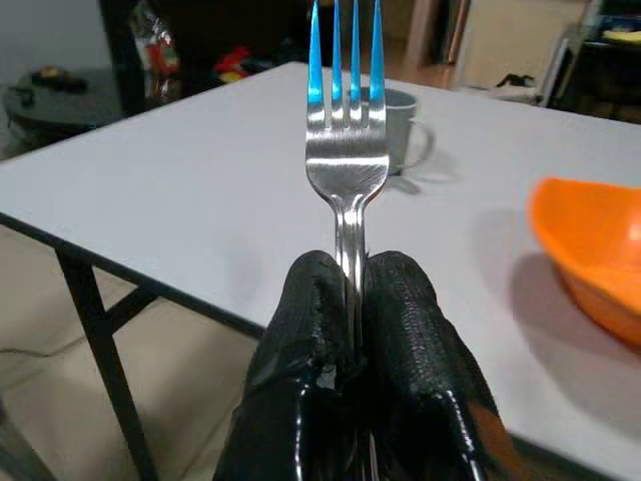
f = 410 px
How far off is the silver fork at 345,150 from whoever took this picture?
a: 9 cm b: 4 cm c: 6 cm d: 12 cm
d: 12 cm
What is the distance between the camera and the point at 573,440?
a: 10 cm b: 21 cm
b: 21 cm
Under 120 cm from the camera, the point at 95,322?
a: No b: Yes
b: Yes
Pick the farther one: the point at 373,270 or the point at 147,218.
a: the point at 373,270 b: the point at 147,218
b: the point at 147,218
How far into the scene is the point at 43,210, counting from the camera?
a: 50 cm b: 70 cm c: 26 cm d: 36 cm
d: 36 cm
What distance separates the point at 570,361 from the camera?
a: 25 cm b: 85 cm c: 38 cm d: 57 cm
a: 25 cm
